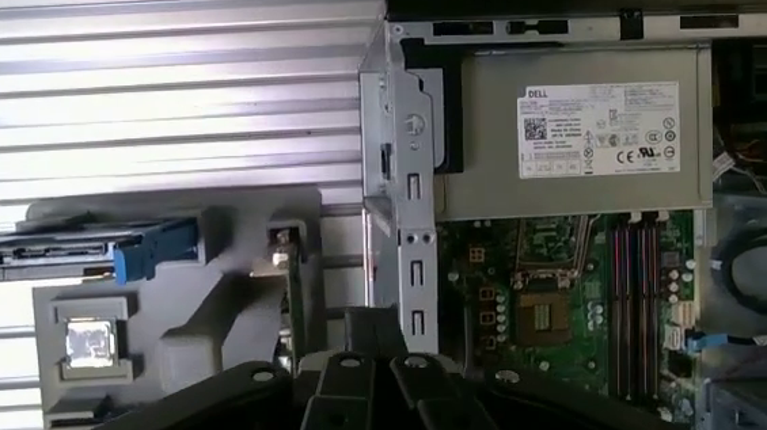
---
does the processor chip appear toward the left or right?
left
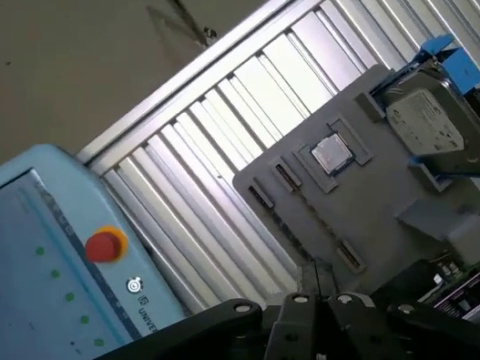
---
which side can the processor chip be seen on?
right
